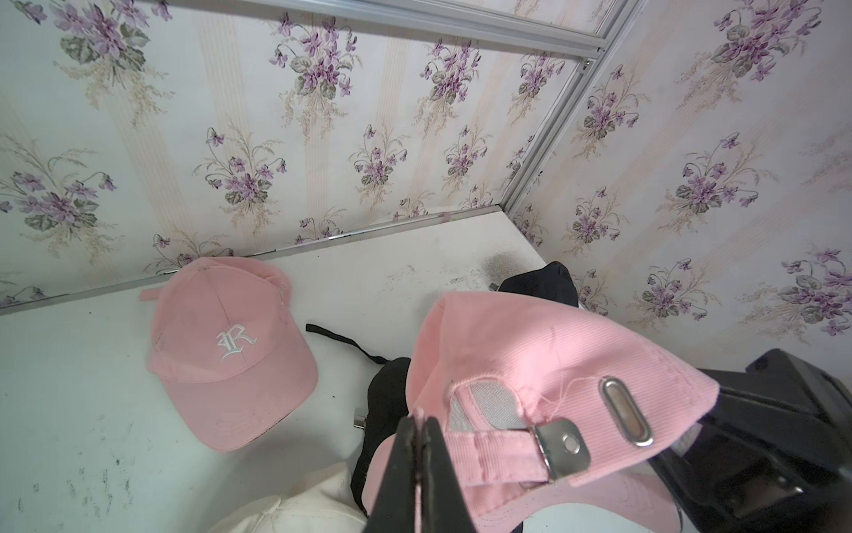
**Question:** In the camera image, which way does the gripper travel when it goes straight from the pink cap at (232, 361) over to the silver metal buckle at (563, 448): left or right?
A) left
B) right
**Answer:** B) right

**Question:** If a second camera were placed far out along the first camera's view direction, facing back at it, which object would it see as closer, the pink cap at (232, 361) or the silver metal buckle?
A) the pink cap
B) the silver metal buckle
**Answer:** A) the pink cap

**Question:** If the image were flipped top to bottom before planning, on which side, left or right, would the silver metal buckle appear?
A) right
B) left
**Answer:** A) right

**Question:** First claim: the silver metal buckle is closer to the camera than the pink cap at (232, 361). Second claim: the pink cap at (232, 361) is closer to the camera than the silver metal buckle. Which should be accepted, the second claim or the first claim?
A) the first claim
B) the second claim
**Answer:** A) the first claim

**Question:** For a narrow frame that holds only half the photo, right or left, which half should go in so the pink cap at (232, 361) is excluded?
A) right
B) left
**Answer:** A) right

